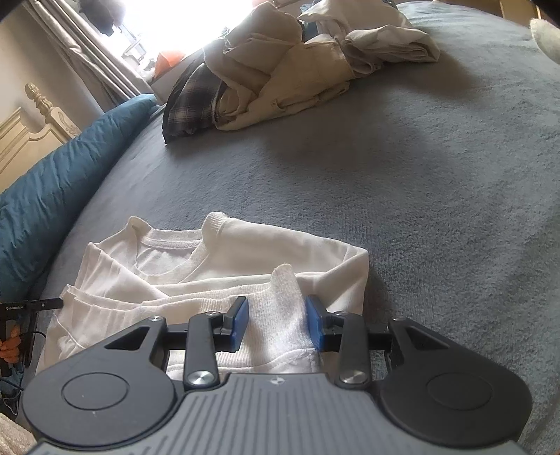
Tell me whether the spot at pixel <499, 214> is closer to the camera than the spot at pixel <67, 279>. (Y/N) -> Y
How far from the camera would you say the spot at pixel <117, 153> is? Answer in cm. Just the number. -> 82.5
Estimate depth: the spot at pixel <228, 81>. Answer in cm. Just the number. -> 32.9
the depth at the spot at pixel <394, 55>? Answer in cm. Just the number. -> 25.8
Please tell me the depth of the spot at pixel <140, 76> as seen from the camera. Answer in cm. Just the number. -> 139.7
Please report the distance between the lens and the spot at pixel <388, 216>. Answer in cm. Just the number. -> 17.0
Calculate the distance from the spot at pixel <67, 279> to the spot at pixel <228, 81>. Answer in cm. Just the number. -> 52.7
